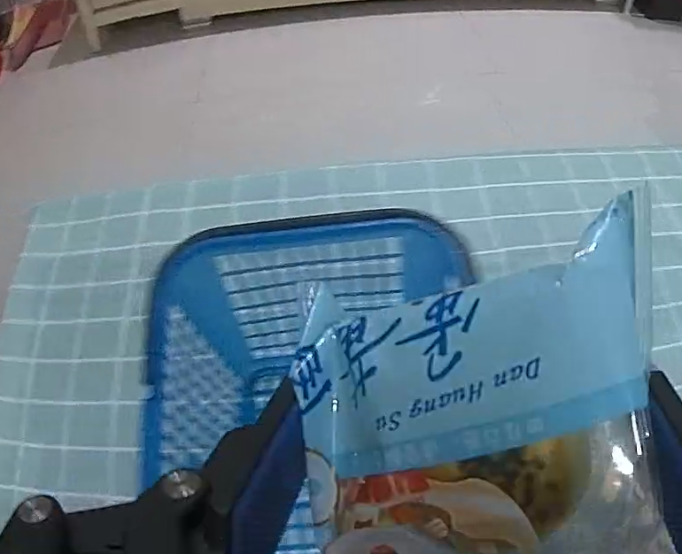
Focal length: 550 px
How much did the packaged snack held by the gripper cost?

I can't tell the price of the package from this photo.

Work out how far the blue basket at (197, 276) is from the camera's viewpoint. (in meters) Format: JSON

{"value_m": 0.314}

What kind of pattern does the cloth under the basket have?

A grid of white lines

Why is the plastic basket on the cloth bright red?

It's actually blue.

